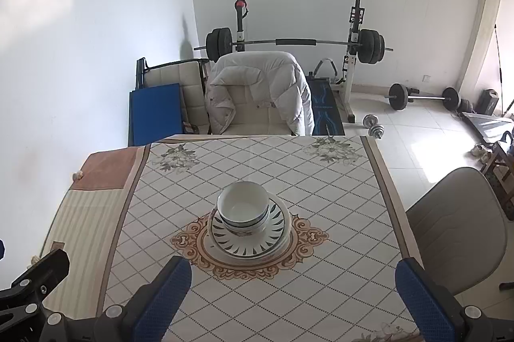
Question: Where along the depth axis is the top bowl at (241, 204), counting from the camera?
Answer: 21.5 inches.

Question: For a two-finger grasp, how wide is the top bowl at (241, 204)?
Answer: 4.5 inches.

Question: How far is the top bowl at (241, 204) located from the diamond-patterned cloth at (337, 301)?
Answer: 12.2 inches.

